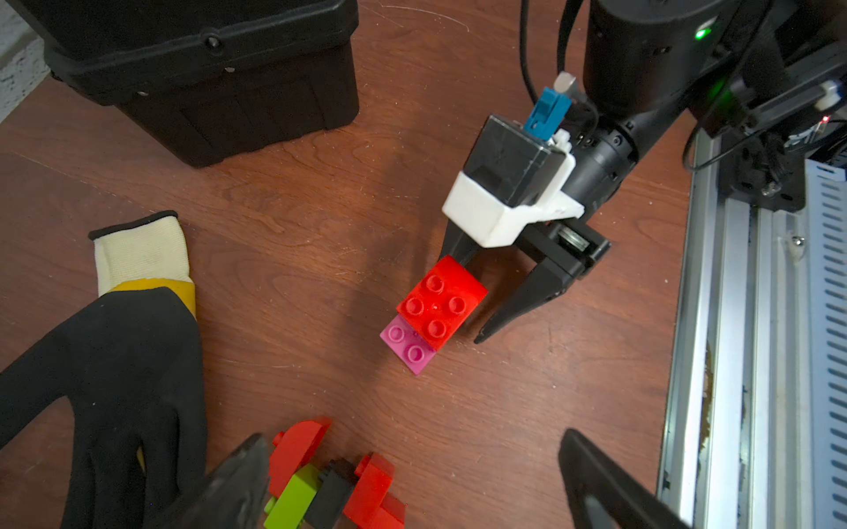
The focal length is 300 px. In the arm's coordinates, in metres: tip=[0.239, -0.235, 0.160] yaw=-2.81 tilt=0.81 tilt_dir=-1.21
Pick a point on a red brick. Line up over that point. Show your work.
Red brick: pixel (441, 302)
Spot straight below the gripper: (422, 407)
Error right in the image ≈ 0.012 m
Error up in the image ≈ 0.057 m
Image right, in the arm's axes = (cos(yaw), sin(yaw)) = (cos(-2.81), sin(-2.81)) = (-0.946, -0.326)
Image up, in the arm's axes = (-sin(yaw), cos(yaw)) = (0.326, -0.946)
Move = error right × image right + error up × image up = 0.012 × (-0.946, -0.326) + 0.057 × (0.326, -0.946) = (0.007, -0.058) m
Target = tip + move = (0.239, -0.235) + (0.007, -0.058) = (0.246, -0.293) m
Length of the move = √(0.007² + (-0.058)²) = 0.058 m
Lined up before the move (within 0.02 m)? 0.058 ≥ 0.02, so no
